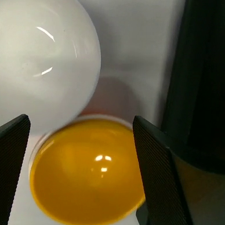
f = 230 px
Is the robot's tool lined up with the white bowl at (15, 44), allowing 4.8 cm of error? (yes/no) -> no
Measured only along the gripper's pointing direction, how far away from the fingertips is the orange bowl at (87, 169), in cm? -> Approx. 1.0 cm.
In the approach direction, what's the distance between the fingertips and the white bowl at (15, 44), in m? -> About 0.092 m along the axis.
